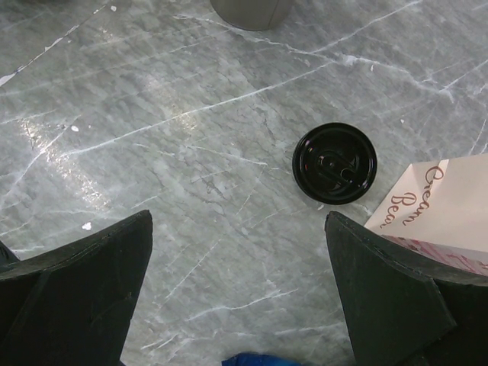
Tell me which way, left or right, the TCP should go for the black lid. Right
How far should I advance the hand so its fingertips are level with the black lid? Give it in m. 0.155 meters
